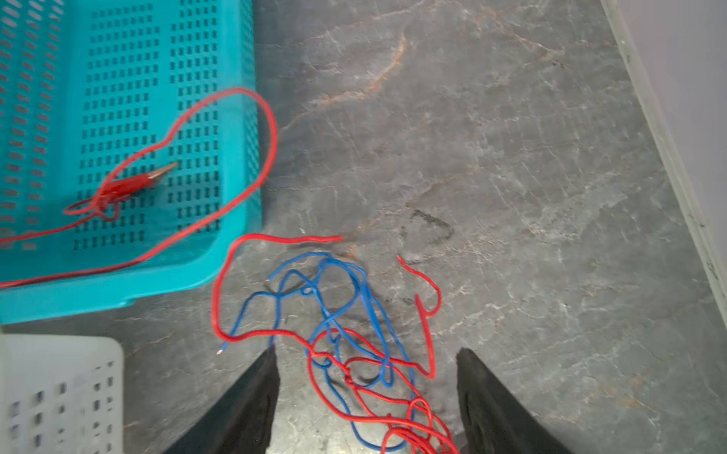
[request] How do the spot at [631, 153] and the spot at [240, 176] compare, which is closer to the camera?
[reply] spot at [240, 176]
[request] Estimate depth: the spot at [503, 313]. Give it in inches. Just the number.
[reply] 8.7
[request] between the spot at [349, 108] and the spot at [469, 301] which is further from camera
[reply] spot at [349, 108]
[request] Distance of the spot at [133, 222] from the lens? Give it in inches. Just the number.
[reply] 9.6
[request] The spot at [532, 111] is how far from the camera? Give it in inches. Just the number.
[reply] 10.0
